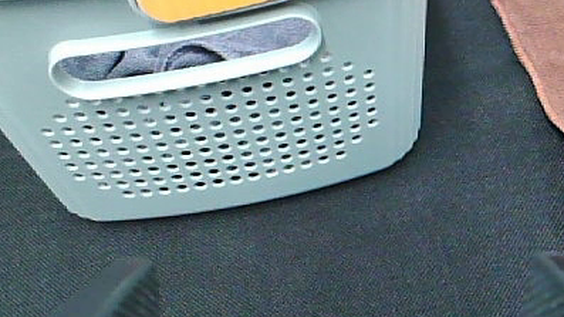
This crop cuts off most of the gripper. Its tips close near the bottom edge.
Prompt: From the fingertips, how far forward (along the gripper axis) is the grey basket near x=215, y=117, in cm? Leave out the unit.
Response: 23.2

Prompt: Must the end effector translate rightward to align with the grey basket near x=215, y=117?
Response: no

